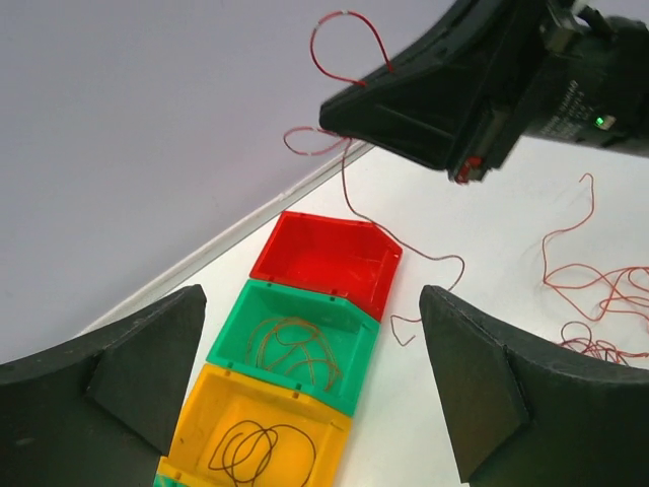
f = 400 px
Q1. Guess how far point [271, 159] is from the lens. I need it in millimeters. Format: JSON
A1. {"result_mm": 675}

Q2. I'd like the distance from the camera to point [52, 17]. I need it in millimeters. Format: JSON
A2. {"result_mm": 391}

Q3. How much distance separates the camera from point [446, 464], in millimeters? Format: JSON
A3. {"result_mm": 429}

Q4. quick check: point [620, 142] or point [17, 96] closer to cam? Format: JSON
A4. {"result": "point [620, 142]"}

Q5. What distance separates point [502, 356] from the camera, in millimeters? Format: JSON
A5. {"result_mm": 82}

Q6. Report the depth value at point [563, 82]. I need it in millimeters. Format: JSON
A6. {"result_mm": 181}

